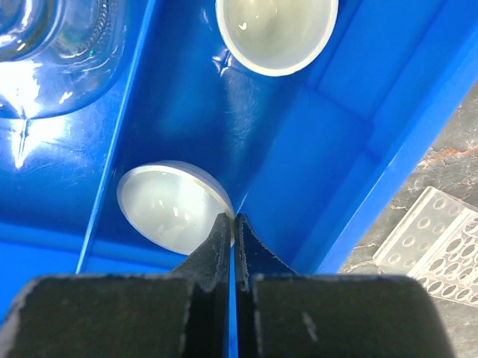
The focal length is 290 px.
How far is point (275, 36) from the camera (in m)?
0.11
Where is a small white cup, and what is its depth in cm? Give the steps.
Position in the image: (274, 36)
Opposite edges: (222, 38), (328, 38)
Span in pixels = 328 - 222 = 106 px
Actual span ≈ 4.0 cm
Distance = focal length * actual span / span in pixels = 290 * 4.0 / 106 = 10.9 cm
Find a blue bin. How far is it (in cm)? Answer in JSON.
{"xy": [311, 149], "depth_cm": 12.9}
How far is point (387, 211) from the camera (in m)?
0.22
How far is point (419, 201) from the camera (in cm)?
22.2
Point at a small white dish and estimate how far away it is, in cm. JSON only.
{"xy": [169, 201], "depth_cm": 16.1}
